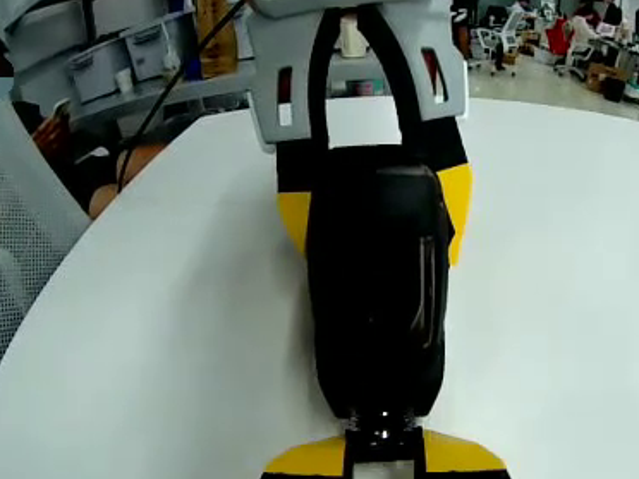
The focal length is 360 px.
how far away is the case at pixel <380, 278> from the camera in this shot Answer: 4.2 in, roughly.
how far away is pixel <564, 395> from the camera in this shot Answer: 4.8 in, roughly.
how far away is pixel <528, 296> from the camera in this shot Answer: 6.7 in, roughly.
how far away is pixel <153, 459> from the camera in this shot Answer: 5.1 in, roughly.
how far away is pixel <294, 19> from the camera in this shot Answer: 5.5 in, roughly.
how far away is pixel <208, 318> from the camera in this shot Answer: 7.6 in, roughly.
